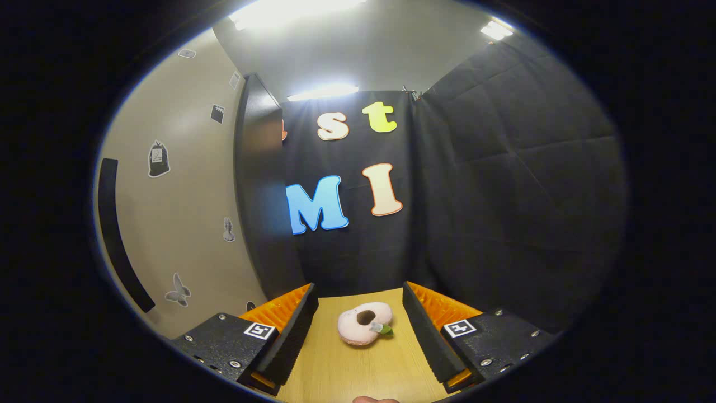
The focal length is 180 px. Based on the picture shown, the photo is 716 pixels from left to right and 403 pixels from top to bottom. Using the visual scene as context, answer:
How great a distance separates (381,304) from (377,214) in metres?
0.518

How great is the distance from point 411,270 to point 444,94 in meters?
1.118

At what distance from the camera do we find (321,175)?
931 millimetres

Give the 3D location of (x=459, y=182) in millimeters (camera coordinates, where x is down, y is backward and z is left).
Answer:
(-126, -746, -472)

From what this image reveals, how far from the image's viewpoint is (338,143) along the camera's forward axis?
0.976 meters

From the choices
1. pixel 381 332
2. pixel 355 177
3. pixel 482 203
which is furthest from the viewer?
pixel 355 177

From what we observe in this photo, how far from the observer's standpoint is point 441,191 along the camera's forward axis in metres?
0.849

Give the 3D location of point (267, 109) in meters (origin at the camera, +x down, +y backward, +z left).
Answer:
(-0.345, -0.438, 0.291)

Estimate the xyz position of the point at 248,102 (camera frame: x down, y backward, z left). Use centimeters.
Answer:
(-28.1, -29.7, 26.6)

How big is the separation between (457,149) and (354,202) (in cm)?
60.7

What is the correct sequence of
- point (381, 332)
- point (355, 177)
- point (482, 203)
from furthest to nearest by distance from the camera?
point (355, 177) > point (482, 203) > point (381, 332)

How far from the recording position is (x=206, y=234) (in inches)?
7.89

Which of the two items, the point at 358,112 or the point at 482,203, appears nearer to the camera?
the point at 482,203

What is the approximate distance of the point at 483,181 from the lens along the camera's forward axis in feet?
2.061

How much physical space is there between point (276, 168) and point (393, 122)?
83.8 centimetres

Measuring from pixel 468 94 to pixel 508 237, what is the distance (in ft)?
2.486

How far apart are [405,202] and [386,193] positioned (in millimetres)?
113

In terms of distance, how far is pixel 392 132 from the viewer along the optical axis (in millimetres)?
1020

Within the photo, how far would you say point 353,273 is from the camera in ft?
2.831

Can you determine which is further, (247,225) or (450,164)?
(450,164)

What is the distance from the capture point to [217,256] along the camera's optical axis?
21.4 cm

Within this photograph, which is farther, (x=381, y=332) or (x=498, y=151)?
(x=498, y=151)

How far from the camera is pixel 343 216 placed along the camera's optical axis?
2.954 ft
